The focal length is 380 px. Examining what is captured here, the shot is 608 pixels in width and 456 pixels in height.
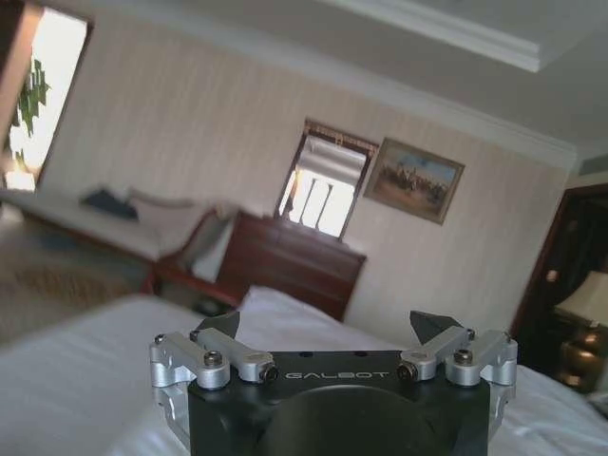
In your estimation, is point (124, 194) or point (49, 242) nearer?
point (49, 242)

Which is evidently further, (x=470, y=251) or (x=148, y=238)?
(x=470, y=251)

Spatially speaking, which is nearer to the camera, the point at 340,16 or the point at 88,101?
the point at 340,16

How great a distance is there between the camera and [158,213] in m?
3.50

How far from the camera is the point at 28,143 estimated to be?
396.2 centimetres

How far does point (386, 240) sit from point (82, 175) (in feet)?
9.91

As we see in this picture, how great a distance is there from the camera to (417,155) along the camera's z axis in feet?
11.49

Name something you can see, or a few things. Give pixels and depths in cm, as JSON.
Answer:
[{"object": "white duvet", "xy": [86, 381], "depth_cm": 91.5}]

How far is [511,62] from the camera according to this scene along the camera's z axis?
2520 millimetres

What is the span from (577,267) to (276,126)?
9.797 feet

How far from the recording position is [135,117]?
11.862ft

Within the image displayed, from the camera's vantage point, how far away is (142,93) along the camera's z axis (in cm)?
360.6

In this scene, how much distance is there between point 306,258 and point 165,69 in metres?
2.29

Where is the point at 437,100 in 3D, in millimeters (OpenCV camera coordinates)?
(1204, -1230, 3450)

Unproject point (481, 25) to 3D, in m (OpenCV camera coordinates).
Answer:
(1.146, -1.372, 2.451)

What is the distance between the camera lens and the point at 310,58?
11.312 ft

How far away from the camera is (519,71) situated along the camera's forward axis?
260.1 cm

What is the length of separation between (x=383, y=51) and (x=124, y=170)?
2606 mm
